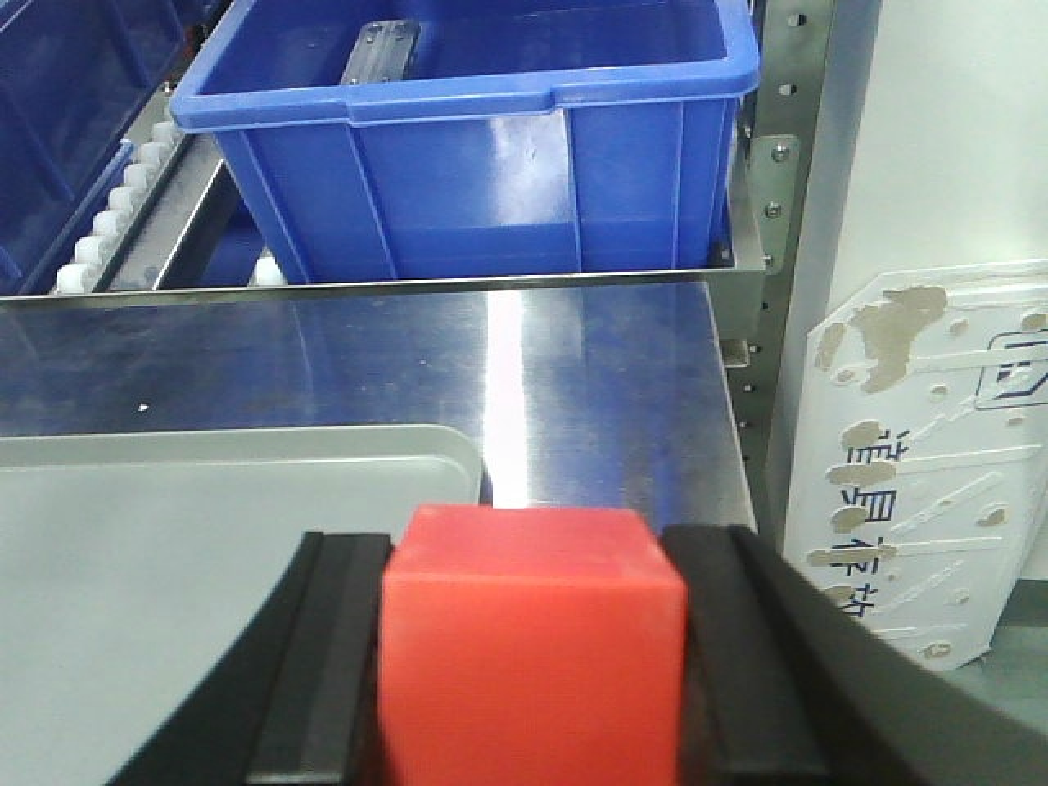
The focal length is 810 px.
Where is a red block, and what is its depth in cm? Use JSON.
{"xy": [526, 645], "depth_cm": 8.9}
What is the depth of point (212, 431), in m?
0.44
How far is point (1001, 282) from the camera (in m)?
0.80
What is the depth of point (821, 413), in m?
0.89
